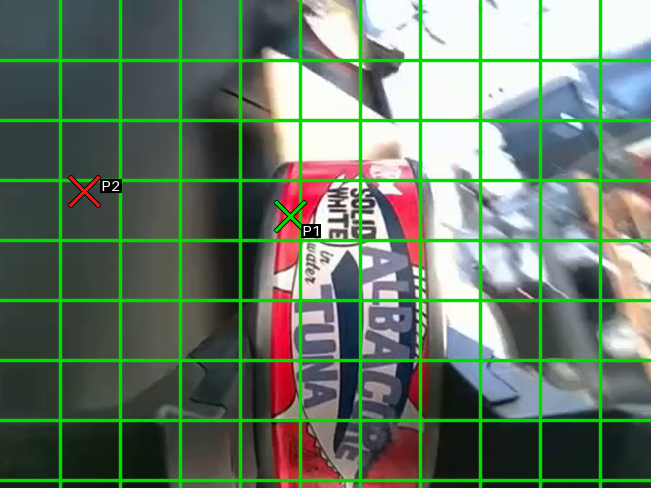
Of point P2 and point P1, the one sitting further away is point P2.
